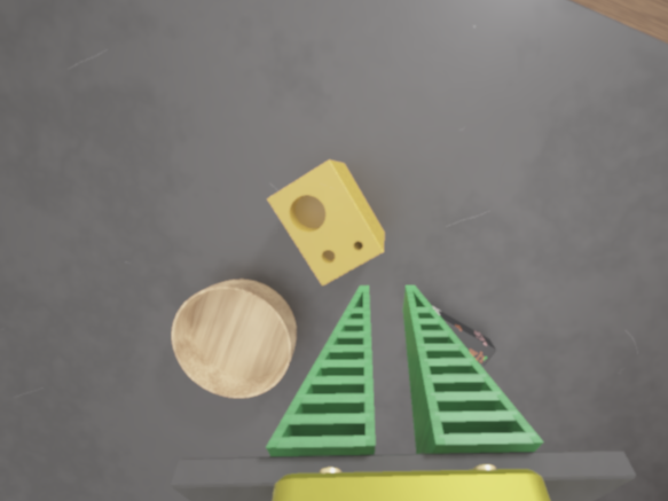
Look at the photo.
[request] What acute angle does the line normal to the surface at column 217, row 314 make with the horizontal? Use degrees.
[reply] about 90°
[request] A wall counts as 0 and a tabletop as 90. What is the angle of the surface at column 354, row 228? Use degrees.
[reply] about 90°
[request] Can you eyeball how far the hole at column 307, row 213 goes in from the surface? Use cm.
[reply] about 1.3 centimeters
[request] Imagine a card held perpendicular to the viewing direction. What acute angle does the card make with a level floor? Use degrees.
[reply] about 15°
